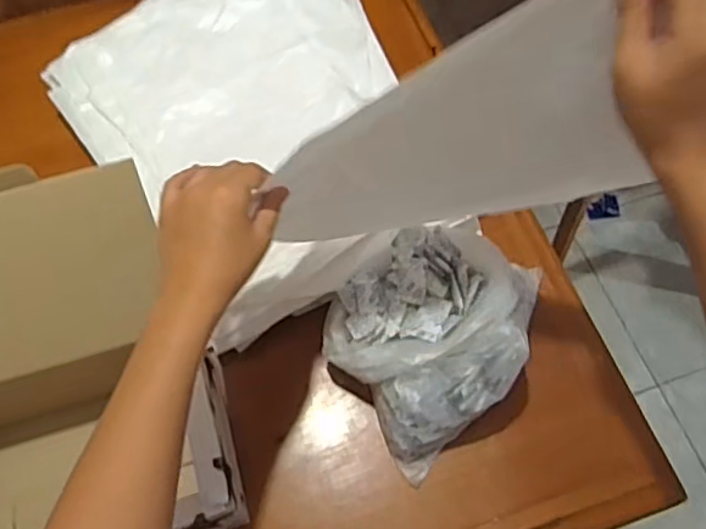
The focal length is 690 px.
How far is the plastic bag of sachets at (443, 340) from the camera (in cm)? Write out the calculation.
Edges: (539, 276), (383, 435)
Actual size ≈ 20.2 cm
Apparent size = √((539 − 383)² + (435 − 276)²) = 223 px
Depth = focal length × actual size / apparent size = 690 × 20.2 / 223 = 62.5 cm
